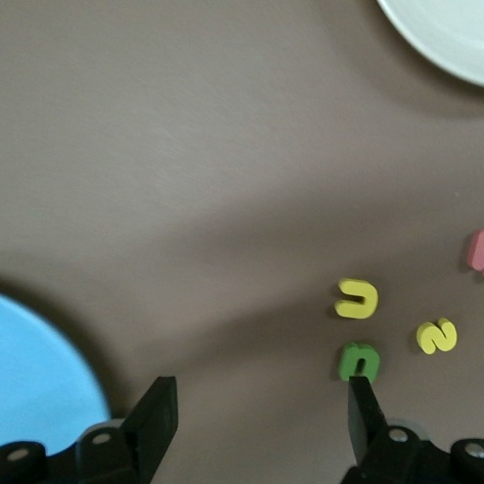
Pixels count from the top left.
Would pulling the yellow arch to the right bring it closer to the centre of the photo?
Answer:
No.
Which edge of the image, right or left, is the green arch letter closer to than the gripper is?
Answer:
Right.
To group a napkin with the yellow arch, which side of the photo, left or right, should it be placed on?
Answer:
Right.
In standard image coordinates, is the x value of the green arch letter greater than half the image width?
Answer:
Yes.
